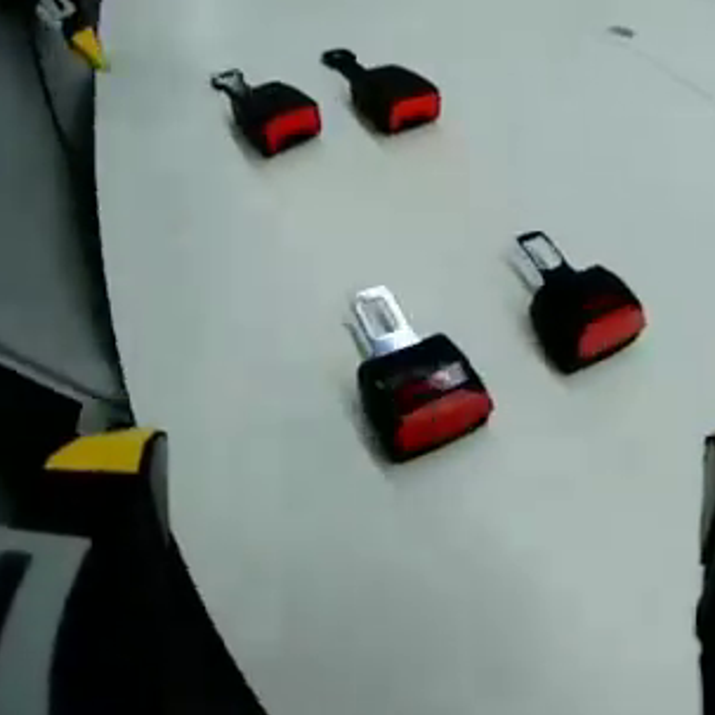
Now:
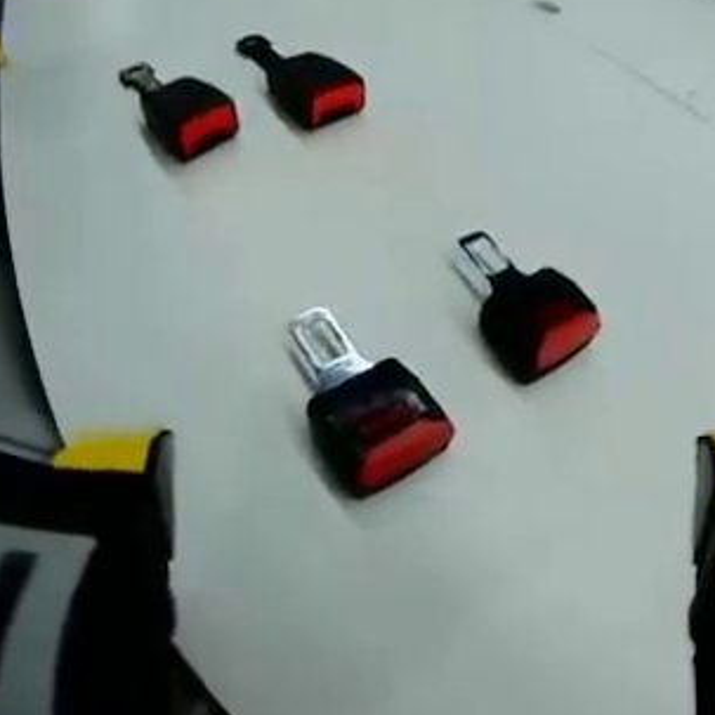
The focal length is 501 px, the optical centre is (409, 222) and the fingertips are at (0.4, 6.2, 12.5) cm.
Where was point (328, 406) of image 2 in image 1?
[377, 373]
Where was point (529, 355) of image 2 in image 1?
[572, 344]
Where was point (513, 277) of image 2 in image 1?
[564, 272]
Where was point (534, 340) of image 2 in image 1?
[578, 331]
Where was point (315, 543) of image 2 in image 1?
[352, 503]
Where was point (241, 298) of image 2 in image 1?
[308, 281]
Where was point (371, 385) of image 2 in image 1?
[419, 357]
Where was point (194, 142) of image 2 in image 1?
[278, 140]
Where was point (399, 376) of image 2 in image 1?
[447, 351]
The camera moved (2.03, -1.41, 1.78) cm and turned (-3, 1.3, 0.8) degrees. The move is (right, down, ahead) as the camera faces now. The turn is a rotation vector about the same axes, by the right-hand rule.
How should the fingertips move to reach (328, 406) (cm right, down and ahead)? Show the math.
Same point in image 1: (377, 373)
Lens distortion: too large to triangulate
Depth by eye ≈ 18.7 cm
Right of the camera ≈ -3.2 cm
Down from the camera ≈ 7.3 cm
Offset = (right, down, depth) - fingertips = (-3.2, 7.3, 18.7) - (0.4, 6.2, 12.5) = (-3.6, 1.1, 6.2) cm
Between the fingers? no
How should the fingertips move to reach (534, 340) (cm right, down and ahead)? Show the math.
Same point in image 1: (578, 331)
Lens distortion: small
With the camera's turn undone = (578, 331) rotated by (3, -1.3, -0.8) degrees = (565, 301)
Disparity in y = 301 - 340 = -39 px
Pixels from centre = 301 - 222 = 79 px
Depth = (focal length × move down - pixels from centre × move ahead) / disparity = (501 × (-1.41) - 79 × 1.78) / (-39) = (-706.41 - 140.62) / (-39) = -847.03 / (-39) = 21.7 cm
Right of the camera ≈ 5.6 cm
Down from the camera ≈ 5.4 cm
Offset = (right, down, depth) - fingertips = (5.6, 5.4, 21.7) - (0.4, 6.2, 12.5) = (5.2, -0.8, 9.2) cm
Between the fingers? no
